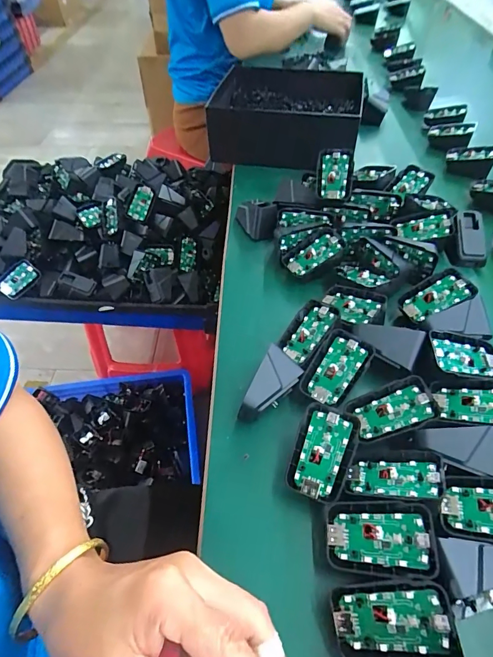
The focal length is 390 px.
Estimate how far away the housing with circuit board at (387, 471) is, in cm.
29.9
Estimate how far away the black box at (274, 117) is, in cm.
66.3
